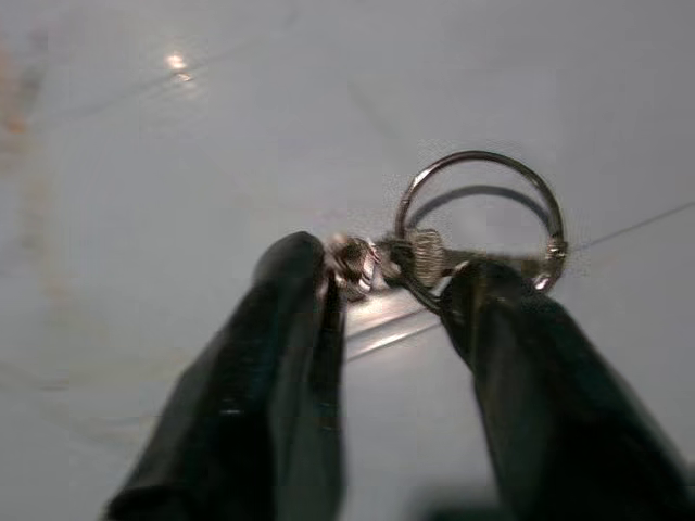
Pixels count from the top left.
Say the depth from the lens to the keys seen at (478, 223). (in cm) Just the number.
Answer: 12
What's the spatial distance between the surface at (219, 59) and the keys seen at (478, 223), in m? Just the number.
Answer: 0.11
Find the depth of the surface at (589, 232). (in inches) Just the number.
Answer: 4
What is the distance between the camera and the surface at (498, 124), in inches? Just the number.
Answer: 5
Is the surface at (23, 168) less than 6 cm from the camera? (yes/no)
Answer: no
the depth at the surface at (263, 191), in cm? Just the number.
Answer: 13
